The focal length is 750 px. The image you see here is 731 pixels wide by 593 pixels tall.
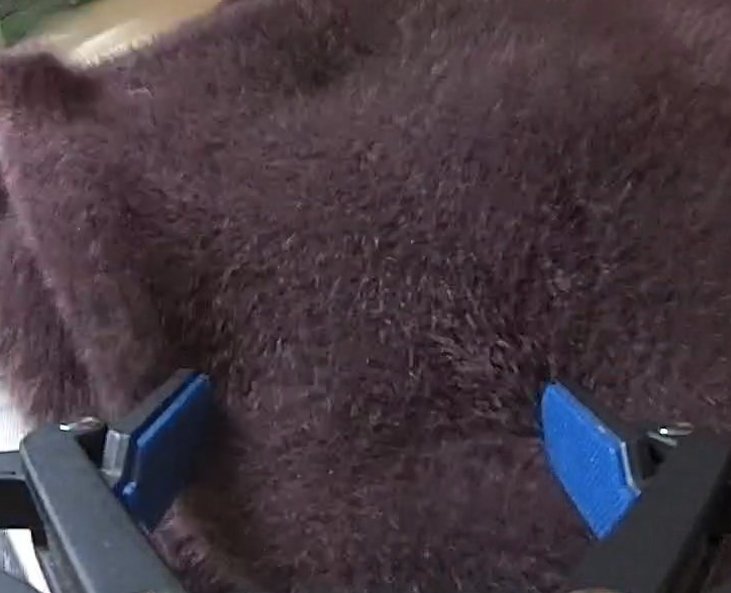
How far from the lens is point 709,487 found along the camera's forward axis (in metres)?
0.079

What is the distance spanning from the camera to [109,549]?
71 millimetres

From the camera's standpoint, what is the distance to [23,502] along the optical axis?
0.294ft

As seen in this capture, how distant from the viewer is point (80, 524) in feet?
0.246
